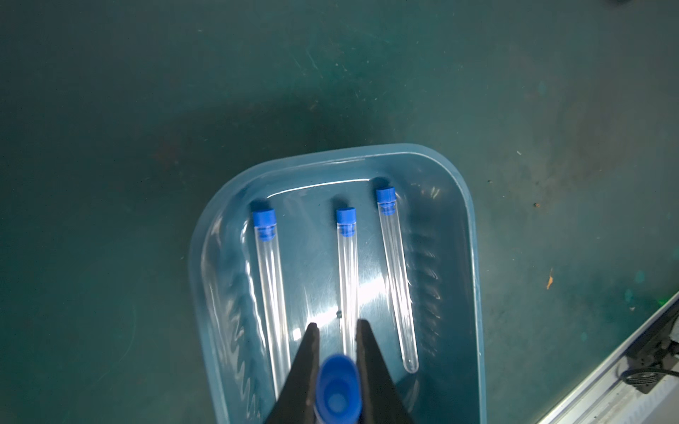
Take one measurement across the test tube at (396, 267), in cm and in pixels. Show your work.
Actual span ~ 16.4 cm
Opposite edges: (384, 188), (412, 372)
Span in the image = sqrt((412 - 384)**2 + (372 - 188)**2) = 186 px
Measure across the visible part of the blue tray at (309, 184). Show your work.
Actual span ~ 16.3 cm
Opposite edges: (195, 300), (478, 281)
Span in the image = sqrt((478 - 195)**2 + (300 - 281)**2) = 284 px
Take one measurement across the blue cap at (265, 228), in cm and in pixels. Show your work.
Actual span ~ 2.1 cm
Opposite edges: (263, 210), (267, 240)
Span in the image = sqrt((267 - 263)**2 + (240 - 210)**2) = 30 px
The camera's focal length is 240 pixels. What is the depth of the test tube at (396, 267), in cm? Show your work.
Distance = focal length * actual span / span in the image = 240 * 16.4 / 186 = 21.2 cm
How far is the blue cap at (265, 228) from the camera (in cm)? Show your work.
Distance = focal length * actual span / span in the image = 240 * 2.1 / 30 = 16.8 cm
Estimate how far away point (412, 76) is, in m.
0.200
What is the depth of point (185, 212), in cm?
16.5
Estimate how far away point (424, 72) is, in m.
0.203
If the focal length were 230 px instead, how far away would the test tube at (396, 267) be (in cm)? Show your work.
Distance = focal length * actual span / span in the image = 230 * 16.4 / 186 = 20.3 cm
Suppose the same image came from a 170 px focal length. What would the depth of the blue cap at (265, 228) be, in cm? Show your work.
Distance = focal length * actual span / span in the image = 170 * 2.1 / 30 = 11.9 cm
